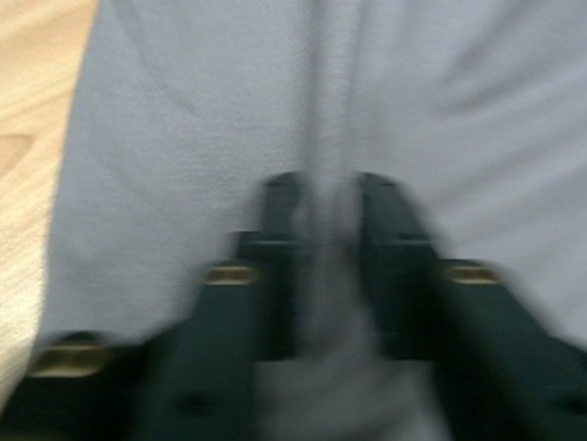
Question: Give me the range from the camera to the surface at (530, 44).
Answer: 12.4 cm

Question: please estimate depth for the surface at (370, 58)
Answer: 12.0 cm

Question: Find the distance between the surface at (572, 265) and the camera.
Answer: 9.5 cm

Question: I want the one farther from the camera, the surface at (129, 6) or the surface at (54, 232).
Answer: The surface at (129, 6)

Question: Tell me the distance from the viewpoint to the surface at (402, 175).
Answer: 10.3 cm

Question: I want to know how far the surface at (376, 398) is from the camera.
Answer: 8.4 cm

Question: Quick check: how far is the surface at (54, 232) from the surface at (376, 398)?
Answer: 8.3 cm

